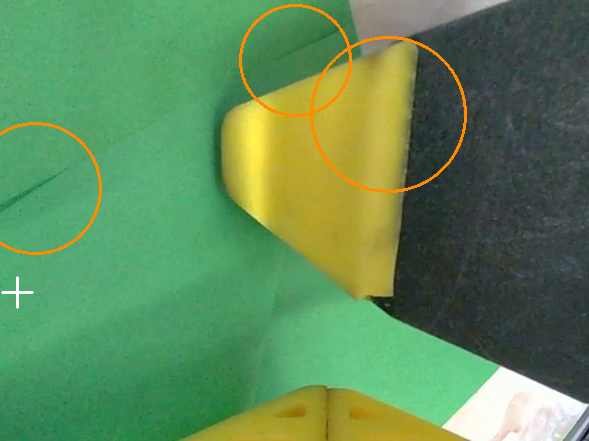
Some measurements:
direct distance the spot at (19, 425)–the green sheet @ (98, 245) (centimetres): 3.0
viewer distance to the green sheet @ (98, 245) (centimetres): 7.8
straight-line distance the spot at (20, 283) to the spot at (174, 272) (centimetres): 2.4
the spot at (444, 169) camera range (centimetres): 5.8
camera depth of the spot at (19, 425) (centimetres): 7.6
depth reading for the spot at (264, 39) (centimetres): 8.9
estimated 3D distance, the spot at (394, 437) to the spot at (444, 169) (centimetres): 4.0
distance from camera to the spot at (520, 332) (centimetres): 6.0
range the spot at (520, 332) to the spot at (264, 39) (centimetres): 6.5
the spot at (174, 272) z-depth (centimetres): 8.8
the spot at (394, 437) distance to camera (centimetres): 7.0
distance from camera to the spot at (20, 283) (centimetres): 7.2
